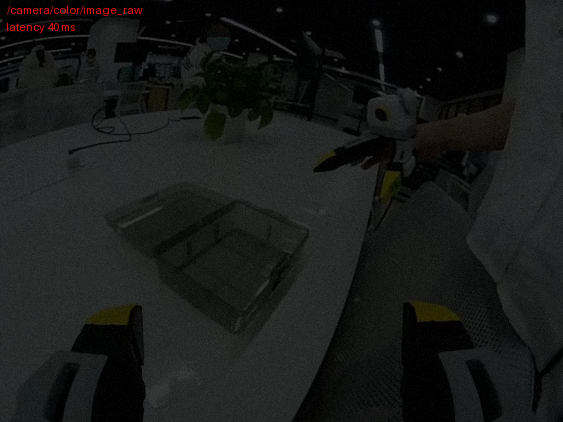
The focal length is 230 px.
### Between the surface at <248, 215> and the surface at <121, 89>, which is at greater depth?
The surface at <121, 89>

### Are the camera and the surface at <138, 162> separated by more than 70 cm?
No

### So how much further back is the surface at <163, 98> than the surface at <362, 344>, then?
Approx. 364.1 cm

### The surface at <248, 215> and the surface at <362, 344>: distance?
Approx. 23.1 cm

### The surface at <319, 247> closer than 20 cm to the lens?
No

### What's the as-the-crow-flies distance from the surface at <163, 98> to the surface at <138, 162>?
Approx. 450.3 cm

